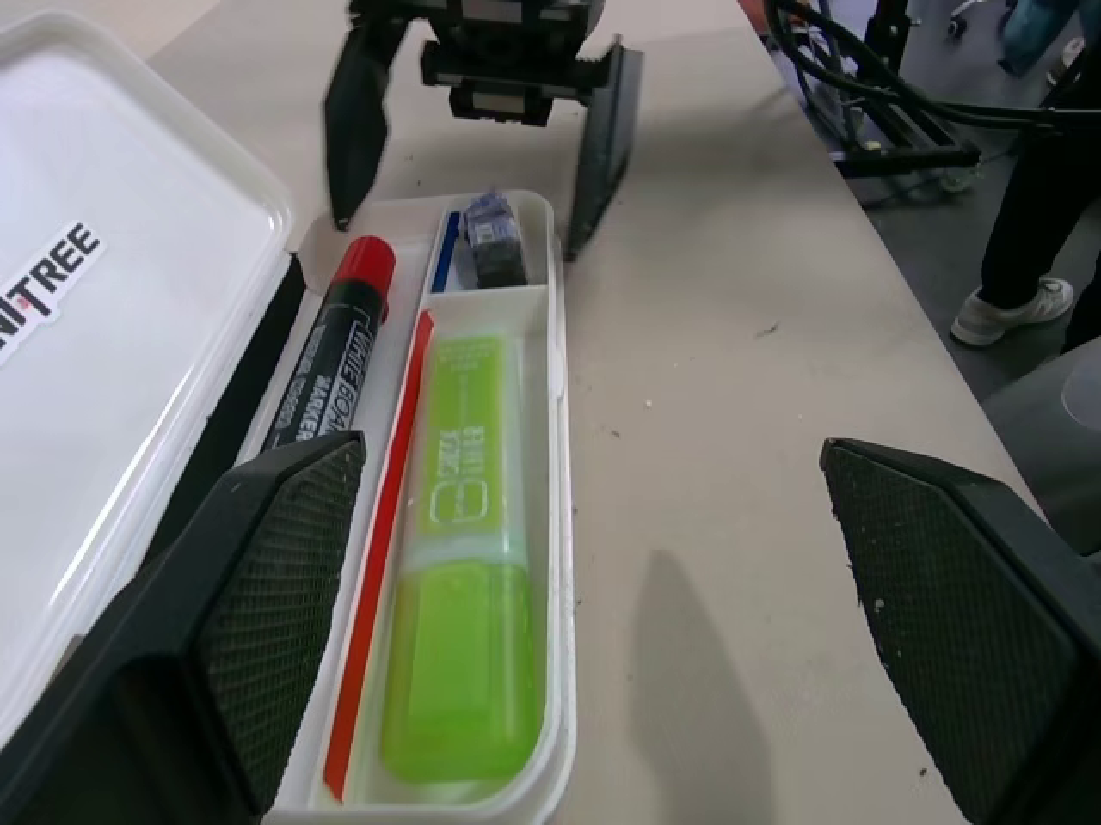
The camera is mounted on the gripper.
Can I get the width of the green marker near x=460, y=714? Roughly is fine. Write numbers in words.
Three centimetres
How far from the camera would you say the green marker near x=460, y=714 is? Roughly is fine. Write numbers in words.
Twelve centimetres
